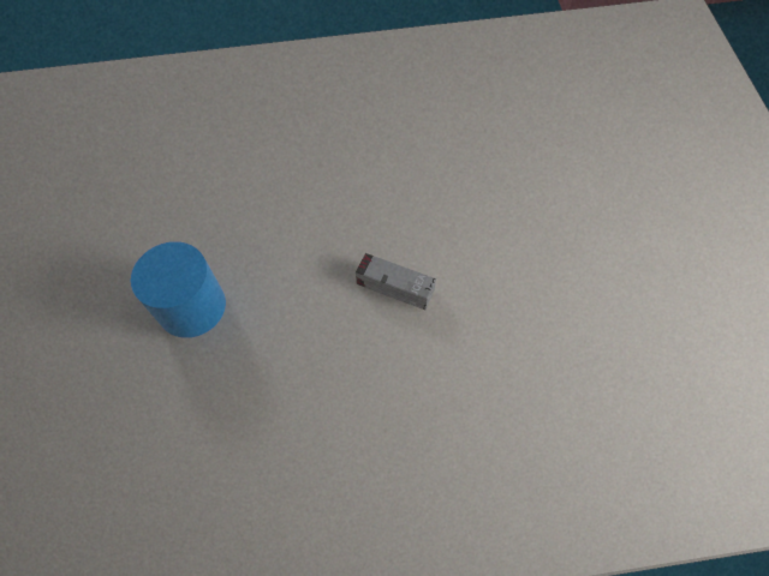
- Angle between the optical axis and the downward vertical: 27°
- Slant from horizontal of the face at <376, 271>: 1°
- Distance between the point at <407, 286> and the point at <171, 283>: 18.8 cm
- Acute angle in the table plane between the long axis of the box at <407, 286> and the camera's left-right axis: 23°
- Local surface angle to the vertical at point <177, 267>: 90°
